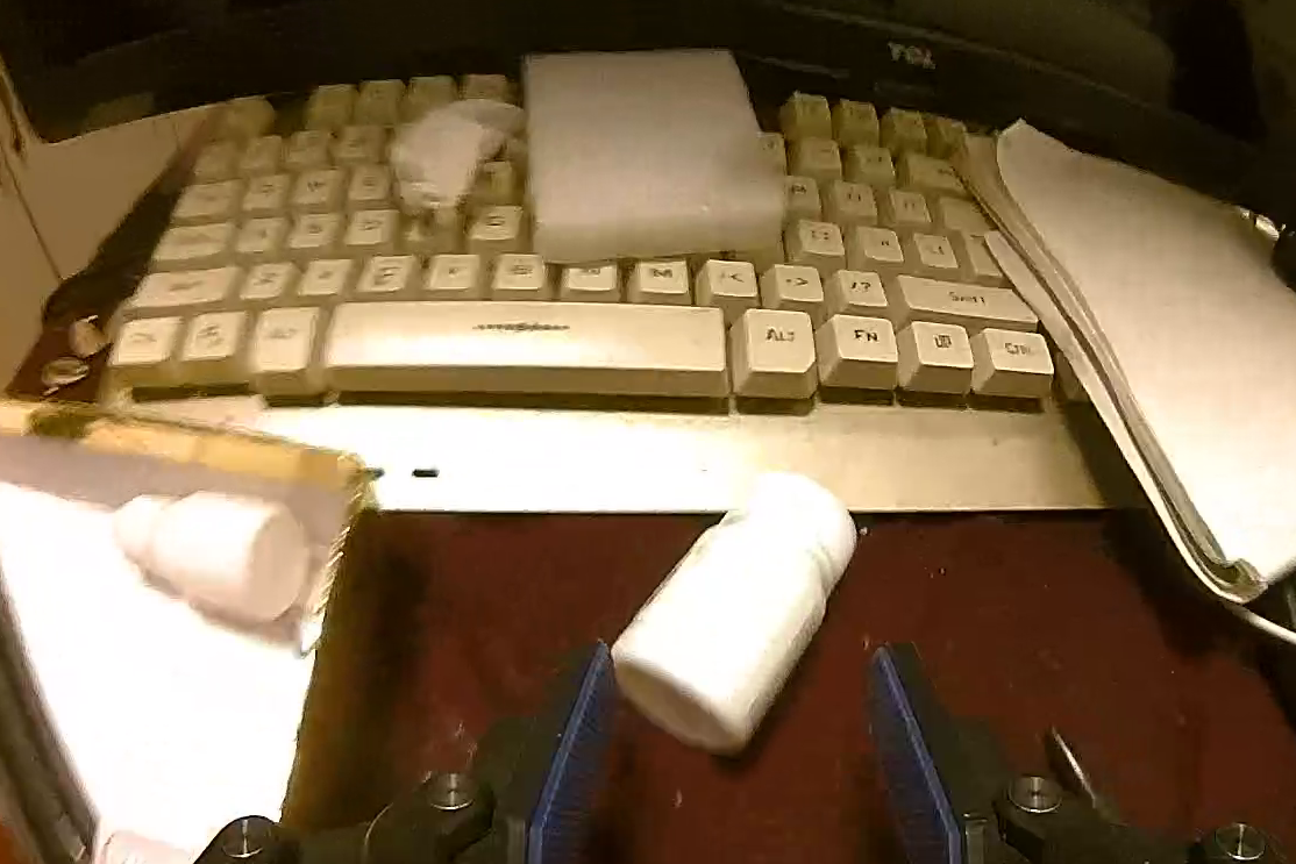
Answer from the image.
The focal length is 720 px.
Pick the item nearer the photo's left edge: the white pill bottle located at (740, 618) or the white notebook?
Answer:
the white pill bottle
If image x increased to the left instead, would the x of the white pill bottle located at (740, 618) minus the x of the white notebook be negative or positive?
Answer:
positive
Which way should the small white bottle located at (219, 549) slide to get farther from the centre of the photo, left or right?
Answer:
left
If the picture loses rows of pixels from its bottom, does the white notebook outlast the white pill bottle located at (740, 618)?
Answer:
yes
